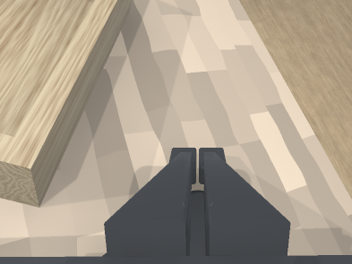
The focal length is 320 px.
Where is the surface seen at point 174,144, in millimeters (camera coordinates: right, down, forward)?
(-1, 6, 145)

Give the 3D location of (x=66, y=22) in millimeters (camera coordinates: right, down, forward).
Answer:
(-54, -55, 160)

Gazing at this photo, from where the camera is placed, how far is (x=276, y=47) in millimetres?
1478

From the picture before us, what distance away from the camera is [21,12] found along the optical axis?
0.156 metres

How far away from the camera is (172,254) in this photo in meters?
0.065

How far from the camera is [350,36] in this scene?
173.3 centimetres

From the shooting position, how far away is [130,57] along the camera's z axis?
0.539 feet

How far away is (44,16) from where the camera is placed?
15.8 cm

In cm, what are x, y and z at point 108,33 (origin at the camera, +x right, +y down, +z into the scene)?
(-2.9, -4.3, 13.9)

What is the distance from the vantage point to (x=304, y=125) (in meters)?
0.174

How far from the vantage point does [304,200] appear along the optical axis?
0.149m

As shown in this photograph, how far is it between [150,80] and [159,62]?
14 millimetres

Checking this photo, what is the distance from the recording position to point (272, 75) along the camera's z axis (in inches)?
7.41
